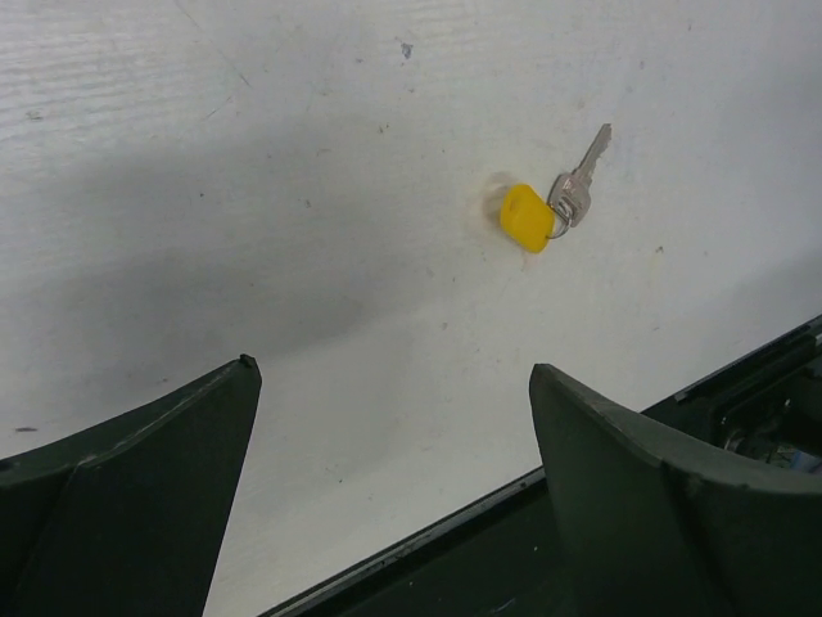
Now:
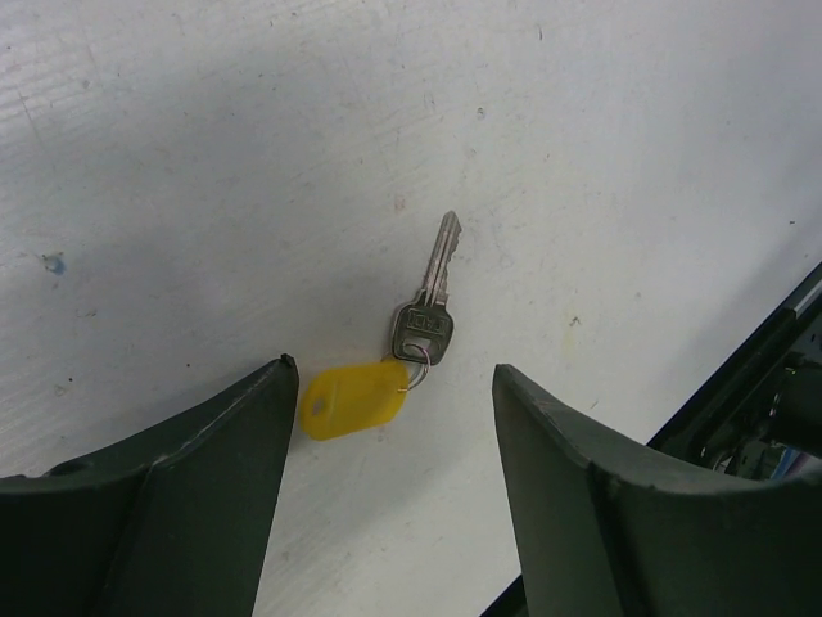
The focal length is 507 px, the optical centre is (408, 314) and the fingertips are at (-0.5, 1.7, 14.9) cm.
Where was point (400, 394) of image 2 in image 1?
[545, 239]
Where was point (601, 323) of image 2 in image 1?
[677, 260]
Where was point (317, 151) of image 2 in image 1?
[549, 47]
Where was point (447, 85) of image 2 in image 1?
[628, 37]
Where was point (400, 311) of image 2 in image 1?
[561, 178]
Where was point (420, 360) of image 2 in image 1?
[565, 219]
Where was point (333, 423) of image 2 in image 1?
[515, 225]
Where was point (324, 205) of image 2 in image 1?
[542, 83]
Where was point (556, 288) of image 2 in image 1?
[655, 216]
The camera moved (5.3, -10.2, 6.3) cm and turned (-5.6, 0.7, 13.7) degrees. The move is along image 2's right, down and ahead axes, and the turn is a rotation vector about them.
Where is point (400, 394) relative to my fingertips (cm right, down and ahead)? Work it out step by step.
Same point in image 1: (545, 239)
Lens distortion: small
Corrected for the turn = (545, 239) rotated by (5.6, -0.7, -13.7) degrees = (513, 158)
Disparity in y = 158 - 394 = -236 px
Pixels from centre = 158 - 314 = -156 px
Depth = (focal length * move down - pixels from centre * move ahead) / disparity = (507 * (-10.2) - (-156) * 6.3) / (-236) = (-5171.4 - (-982.8)) / (-236) = -4188.6 / (-236) = 17.7 cm
Right of the camera = (x - centre x) * depth / focal length = (400 - 408) * 17.7 / 507 = -0.3 cm
Down from the camera = (y - centre y) * depth / focal length = (394 - 314) * 17.7 / 507 = 2.8 cm
From the fingertips = (right, down, depth) - fingertips = (-0.3, 2.8, 17.7) - (-0.5, 1.7, 14.9) = (0.2, 1.1, 2.8) cm
Between the fingers? no
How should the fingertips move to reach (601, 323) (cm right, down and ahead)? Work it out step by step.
Same point in image 1: (677, 260)
Lens distortion: small
Corrected for the turn = (677, 260) rotated by (5.6, -0.7, -13.7) degrees = (648, 147)
Disparity in y = 147 - 323 = -176 px
Pixels from centre = 147 - 314 = -167 px
Depth = (focal length * move down - pixels from centre * move ahead) / disparity = (507 * (-10.2) - (-167) * 6.3) / (-176) = (-5171.4 - (-1052.1)) / (-176) = -4119.3 / (-176) = 23.4 cm
Right of the camera = (x - centre x) * depth / focal length = (601 - 408) * 23.4 / 507 = 8.9 cm
Down from the camera = (y - centre y) * depth / focal length = (323 - 314) * 23.4 / 507 = 0.4 cm
From the fingertips = (right, down, depth) - fingertips = (8.9, 0.4, 23.4) - (-0.5, 1.7, 14.9) = (9.4, -1.3, 8.5) cm
Between the fingers? no
